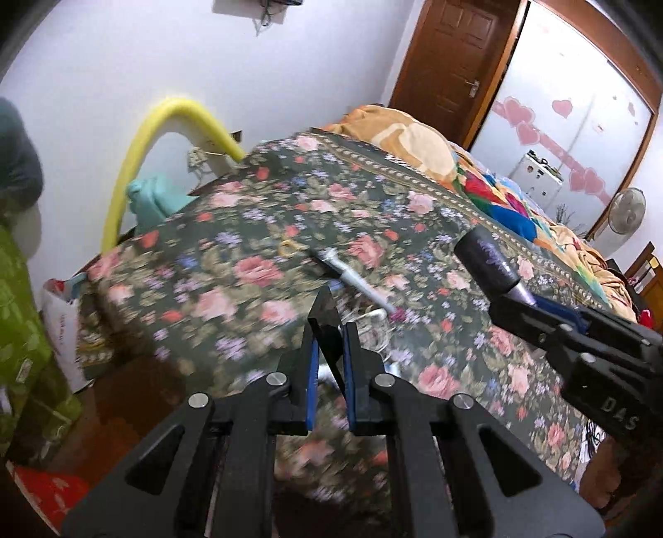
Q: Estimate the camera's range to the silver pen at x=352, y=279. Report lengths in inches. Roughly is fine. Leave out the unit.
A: 12
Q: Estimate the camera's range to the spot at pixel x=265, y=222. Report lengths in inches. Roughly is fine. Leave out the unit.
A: 14
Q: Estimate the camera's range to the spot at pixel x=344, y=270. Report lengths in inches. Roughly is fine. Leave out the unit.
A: 12
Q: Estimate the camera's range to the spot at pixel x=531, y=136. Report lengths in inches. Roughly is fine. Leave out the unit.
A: 52
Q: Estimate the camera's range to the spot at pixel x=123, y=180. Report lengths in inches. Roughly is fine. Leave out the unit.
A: 24
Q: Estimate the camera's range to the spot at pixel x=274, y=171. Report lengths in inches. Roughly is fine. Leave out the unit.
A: 18
